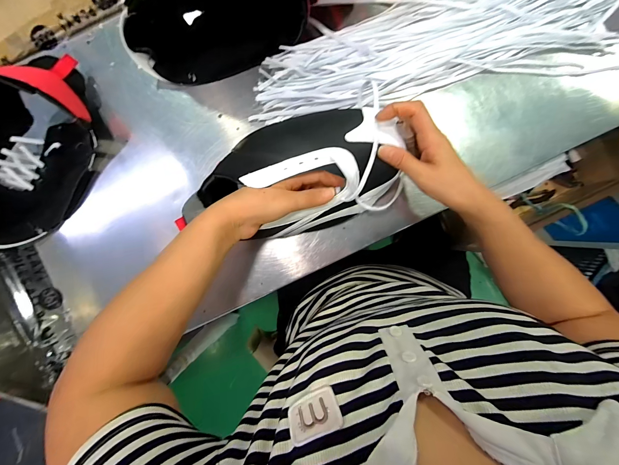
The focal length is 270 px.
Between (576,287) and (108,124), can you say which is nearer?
(576,287)

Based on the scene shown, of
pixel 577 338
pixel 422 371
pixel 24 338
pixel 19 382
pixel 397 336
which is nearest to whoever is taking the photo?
pixel 422 371

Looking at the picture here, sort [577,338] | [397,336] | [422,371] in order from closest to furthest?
[422,371] < [397,336] < [577,338]

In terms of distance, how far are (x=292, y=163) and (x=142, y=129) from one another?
0.286 m

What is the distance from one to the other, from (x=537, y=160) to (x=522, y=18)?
0.685 feet

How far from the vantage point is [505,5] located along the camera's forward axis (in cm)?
39.1

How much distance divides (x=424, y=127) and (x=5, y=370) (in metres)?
0.612

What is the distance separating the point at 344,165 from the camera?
0.309m

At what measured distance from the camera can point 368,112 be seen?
12.28 inches

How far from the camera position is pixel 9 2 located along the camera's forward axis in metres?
0.423

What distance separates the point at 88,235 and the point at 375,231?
0.458 m

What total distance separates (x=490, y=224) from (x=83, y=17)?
2.100 feet

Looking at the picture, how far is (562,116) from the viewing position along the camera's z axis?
1.340 feet

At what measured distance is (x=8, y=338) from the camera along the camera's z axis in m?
0.392

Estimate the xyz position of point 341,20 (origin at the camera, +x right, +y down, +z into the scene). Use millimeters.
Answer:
(51, -338, 434)

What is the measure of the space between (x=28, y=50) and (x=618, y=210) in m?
1.161

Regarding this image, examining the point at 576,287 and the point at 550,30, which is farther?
the point at 550,30

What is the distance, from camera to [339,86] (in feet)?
1.309

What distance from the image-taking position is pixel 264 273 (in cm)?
41.6

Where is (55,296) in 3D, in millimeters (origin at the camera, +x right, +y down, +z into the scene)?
(-400, 100, 427)

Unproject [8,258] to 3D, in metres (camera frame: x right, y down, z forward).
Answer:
(-0.462, 0.040, 0.416)

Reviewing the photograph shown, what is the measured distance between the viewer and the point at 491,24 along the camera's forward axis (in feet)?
1.311

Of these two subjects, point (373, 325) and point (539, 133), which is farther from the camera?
point (539, 133)
